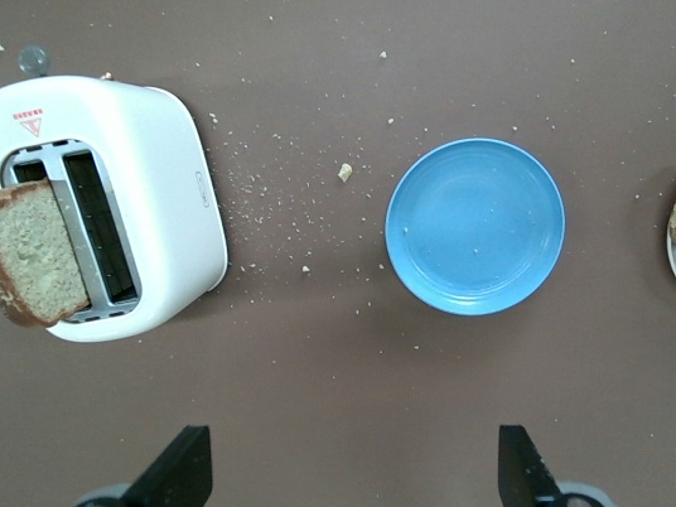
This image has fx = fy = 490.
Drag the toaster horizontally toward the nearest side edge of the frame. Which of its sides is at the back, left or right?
Right.
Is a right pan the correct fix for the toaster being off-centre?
No.
